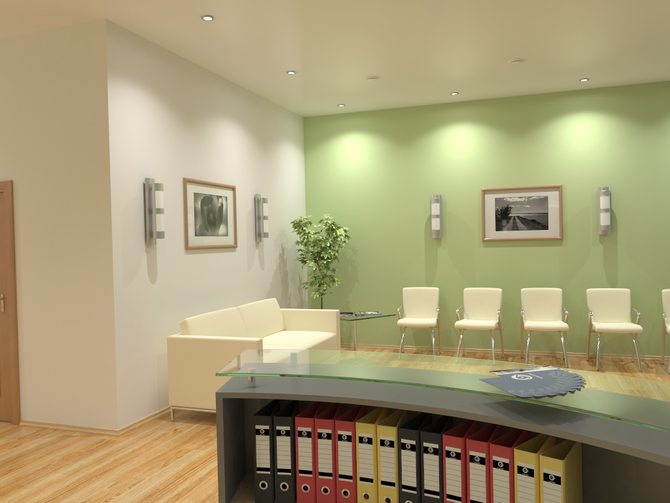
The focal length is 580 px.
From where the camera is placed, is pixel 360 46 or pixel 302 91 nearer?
pixel 360 46

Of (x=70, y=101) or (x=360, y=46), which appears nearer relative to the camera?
(x=70, y=101)

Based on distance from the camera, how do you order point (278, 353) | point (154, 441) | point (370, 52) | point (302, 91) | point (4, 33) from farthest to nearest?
point (302, 91) → point (370, 52) → point (4, 33) → point (154, 441) → point (278, 353)

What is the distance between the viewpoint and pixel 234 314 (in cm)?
582

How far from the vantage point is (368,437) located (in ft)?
5.68

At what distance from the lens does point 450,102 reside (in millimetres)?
7780

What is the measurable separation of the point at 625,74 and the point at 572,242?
2.05m

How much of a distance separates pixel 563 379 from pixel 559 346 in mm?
6254

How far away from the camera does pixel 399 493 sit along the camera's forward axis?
171 cm

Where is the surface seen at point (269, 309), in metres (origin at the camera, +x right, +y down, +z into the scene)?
(-0.73, 0.65, 6.52)

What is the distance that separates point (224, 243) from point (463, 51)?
3156 mm

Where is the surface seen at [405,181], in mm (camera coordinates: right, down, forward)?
(972, -963, 8017)

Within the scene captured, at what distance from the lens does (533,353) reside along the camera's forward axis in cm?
749

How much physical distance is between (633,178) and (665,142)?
1.78 ft

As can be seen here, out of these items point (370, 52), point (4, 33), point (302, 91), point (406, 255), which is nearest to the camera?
point (4, 33)

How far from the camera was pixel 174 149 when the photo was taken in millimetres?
5479

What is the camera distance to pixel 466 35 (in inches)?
205

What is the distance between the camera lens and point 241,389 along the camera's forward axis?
184cm

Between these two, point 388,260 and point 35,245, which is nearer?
point 35,245

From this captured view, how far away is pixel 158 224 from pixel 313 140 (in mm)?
3891

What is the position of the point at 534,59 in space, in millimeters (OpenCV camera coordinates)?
(2045, -1971, 5955)

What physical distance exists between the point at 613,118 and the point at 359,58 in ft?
11.3

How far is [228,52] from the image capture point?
5.53 meters
